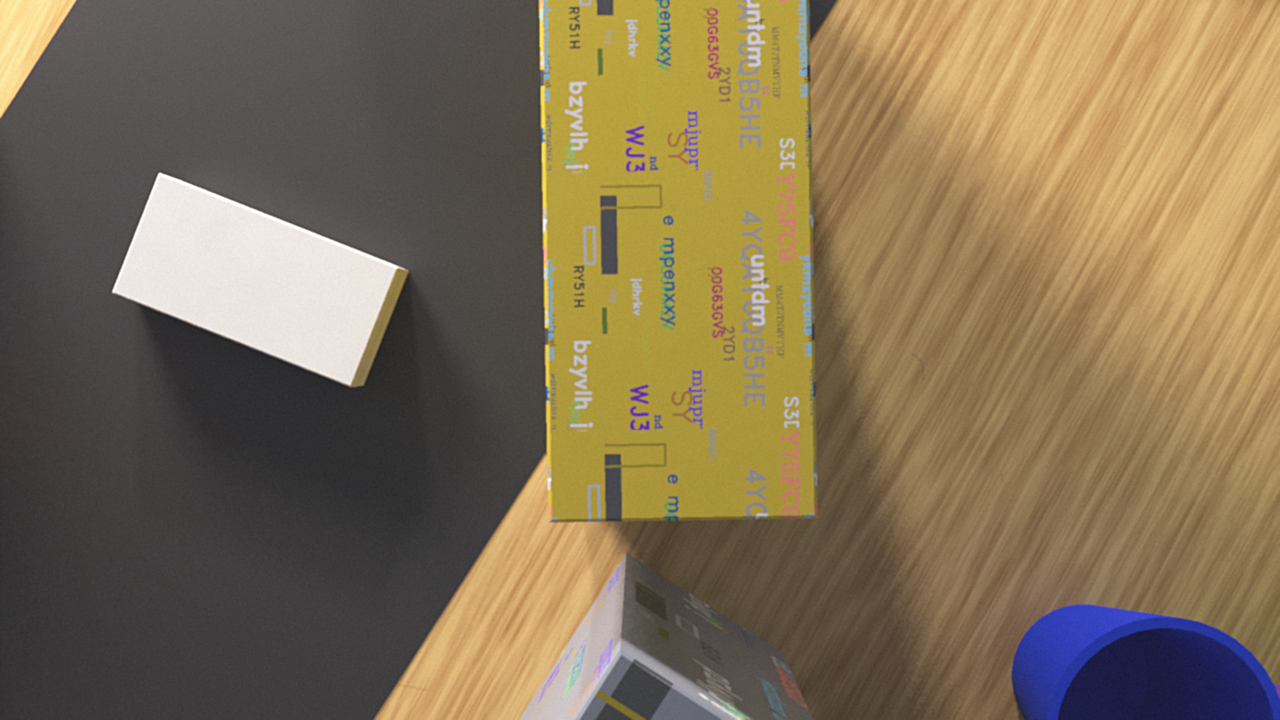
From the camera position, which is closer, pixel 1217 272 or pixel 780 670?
pixel 780 670

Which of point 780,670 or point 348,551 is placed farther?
point 348,551

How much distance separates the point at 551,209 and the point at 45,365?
0.272 metres

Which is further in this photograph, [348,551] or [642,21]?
[348,551]

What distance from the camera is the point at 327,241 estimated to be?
654mm

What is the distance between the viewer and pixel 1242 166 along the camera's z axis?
685mm

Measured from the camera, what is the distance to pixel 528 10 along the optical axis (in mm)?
684

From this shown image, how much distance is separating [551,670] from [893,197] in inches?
7.50

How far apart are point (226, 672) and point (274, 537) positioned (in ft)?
0.154

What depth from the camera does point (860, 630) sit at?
2.251 feet

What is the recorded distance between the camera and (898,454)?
68.6cm

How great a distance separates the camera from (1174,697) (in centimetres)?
65.7

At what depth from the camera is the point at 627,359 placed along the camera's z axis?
1.575 ft

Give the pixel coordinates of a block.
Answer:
(260,281)

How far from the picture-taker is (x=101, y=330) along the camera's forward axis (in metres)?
0.685

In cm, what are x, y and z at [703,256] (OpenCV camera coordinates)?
(1.5, -2.4, 48.0)

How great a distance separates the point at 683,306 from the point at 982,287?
0.230 meters

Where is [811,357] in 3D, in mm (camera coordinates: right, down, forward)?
(39, -1, 480)
